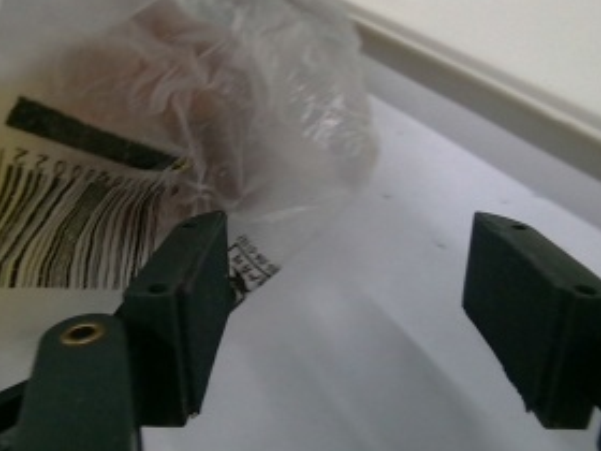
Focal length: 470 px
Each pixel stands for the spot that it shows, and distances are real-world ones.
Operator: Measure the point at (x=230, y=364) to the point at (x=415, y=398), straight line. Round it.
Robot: Just about 5cm.
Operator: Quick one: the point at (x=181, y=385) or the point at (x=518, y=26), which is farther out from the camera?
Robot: The point at (x=518, y=26) is more distant.
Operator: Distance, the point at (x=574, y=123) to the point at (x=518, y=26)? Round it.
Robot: 7cm
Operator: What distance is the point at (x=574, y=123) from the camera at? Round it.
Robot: Its depth is about 16cm.
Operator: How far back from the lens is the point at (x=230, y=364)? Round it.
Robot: Close to 13cm.
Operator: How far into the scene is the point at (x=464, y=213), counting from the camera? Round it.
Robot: Maybe 15cm.
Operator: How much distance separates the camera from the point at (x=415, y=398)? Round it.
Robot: It's about 12cm away.
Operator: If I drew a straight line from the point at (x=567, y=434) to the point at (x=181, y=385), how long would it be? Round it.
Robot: About 9cm.
